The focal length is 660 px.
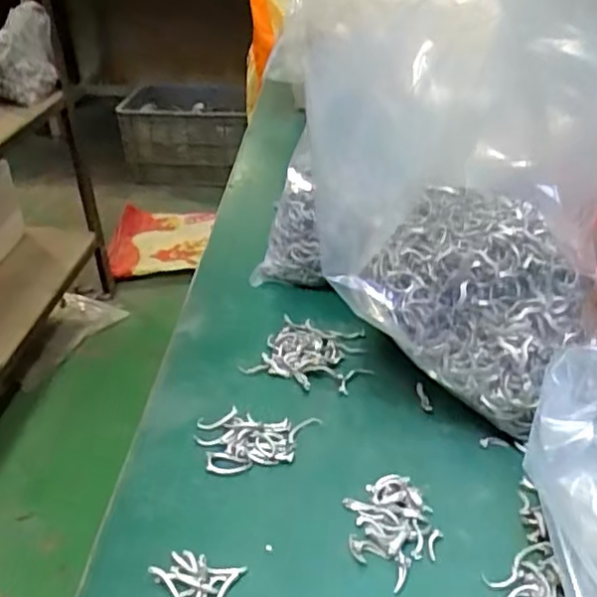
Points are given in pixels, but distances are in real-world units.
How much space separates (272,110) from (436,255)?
626 millimetres

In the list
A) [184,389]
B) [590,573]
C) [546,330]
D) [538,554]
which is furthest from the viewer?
[184,389]

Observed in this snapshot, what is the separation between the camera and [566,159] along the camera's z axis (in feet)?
2.33

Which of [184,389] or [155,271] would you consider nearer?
[184,389]

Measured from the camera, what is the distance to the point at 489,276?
1.524 feet

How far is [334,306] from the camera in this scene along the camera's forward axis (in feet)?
2.00

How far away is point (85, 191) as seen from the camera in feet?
6.36

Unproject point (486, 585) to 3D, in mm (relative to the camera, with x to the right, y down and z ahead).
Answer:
(108, 165, 370)

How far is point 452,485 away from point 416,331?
0.12 meters

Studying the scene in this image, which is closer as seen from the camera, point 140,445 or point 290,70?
point 140,445

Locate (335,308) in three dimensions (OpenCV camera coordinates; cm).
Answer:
(3.4, 0.9, 60.6)

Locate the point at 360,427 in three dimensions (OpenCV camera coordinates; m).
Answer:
(0.046, 0.096, 0.484)

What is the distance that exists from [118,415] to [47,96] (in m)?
0.77

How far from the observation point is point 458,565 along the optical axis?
384mm

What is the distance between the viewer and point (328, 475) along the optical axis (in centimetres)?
44.4

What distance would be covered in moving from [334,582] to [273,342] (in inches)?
8.74

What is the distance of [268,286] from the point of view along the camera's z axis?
0.65 meters

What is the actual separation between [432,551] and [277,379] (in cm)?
18.8

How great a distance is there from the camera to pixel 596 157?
69.8 centimetres

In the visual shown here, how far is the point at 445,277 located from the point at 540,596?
0.22 meters

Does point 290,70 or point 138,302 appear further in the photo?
point 138,302

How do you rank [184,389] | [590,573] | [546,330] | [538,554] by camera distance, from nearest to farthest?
1. [590,573]
2. [538,554]
3. [546,330]
4. [184,389]

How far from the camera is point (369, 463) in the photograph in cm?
45.5
